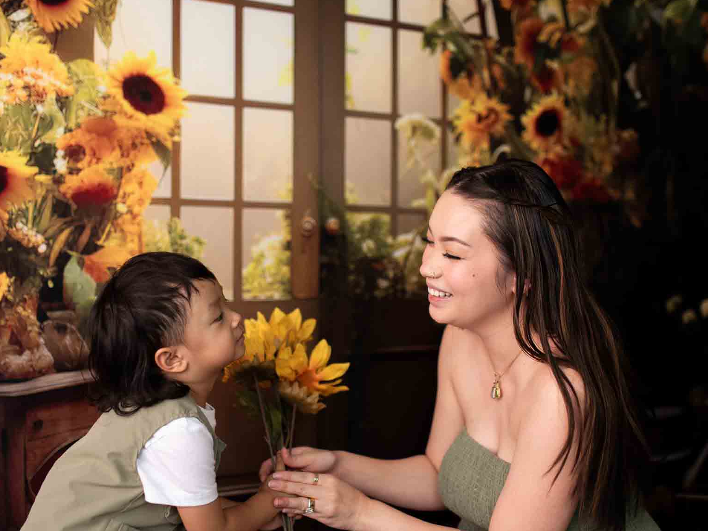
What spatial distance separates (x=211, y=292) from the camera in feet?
4.33

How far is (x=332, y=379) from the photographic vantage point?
54.7 inches

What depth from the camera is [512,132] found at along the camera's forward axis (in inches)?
120

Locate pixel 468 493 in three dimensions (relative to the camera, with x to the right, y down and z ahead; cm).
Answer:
(20, 41, 131)

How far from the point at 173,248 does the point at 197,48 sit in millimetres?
638

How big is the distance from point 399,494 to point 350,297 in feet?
4.08

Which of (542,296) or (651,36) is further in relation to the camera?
(651,36)

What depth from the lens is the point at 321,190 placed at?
2615mm

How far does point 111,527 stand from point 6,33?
4.37 ft

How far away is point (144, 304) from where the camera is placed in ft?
4.17

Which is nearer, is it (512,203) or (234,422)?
(512,203)

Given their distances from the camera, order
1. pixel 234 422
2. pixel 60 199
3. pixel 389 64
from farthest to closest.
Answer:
pixel 389 64 > pixel 234 422 > pixel 60 199

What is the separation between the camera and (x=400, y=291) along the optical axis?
9.11 feet

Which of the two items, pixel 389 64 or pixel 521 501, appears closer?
pixel 521 501

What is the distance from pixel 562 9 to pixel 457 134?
28.2 inches

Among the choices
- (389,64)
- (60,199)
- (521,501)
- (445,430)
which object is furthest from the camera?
(389,64)

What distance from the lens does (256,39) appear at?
8.04 ft

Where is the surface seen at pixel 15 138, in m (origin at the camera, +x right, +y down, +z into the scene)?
(-0.88, -0.33, 1.90)

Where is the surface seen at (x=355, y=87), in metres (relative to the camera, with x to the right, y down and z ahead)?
(0.00, -0.65, 2.71)

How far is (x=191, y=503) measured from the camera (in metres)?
1.20

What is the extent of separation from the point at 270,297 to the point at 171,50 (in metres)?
0.85

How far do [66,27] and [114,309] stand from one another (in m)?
1.08

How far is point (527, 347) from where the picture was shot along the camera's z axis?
3.98 feet
